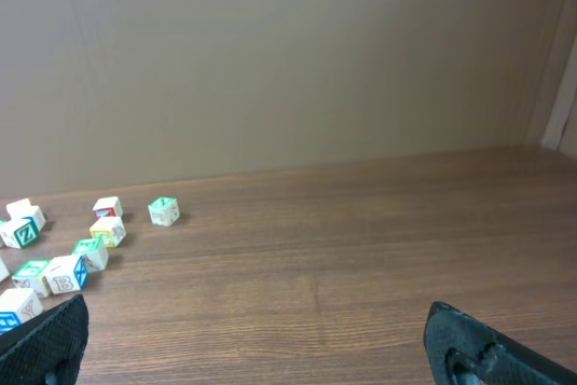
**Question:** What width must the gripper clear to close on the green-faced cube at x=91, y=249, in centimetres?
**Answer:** approximately 3.0 cm

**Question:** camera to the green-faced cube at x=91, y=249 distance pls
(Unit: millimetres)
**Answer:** approximately 407 mm

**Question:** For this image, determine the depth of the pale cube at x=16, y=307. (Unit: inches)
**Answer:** approximately 13.0 in

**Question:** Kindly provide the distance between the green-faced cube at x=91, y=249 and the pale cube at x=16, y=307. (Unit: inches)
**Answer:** approximately 3.8 in

